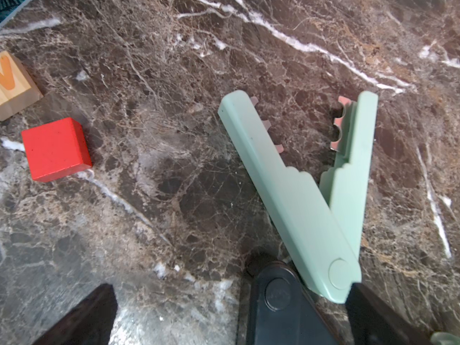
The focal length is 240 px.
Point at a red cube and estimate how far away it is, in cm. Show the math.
Location: (57, 154)
Endpoints: (48, 123), (64, 176)
Size in the image = √((64 − 48)² + (176 − 123)²) = 55 px
Real size ≈ 3.3 cm
Distance from the camera = focal length × real size / size in the image = 240 × 3.3 / 55 = 14.4 cm
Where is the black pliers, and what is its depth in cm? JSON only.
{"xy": [274, 323], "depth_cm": 13.5}
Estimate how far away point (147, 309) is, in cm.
15.1
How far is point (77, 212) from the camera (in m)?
0.156
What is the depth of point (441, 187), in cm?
19.9
